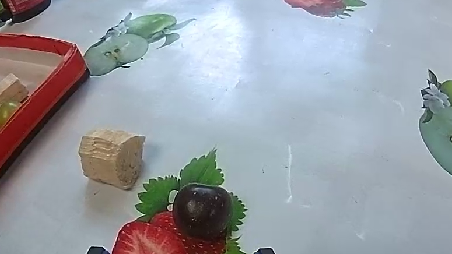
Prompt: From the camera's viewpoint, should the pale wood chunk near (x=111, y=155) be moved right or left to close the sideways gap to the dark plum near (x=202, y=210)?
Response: Right

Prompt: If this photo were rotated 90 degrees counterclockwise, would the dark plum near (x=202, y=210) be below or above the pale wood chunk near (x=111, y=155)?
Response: Above

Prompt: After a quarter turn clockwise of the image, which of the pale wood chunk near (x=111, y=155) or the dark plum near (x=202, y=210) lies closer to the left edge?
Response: The dark plum

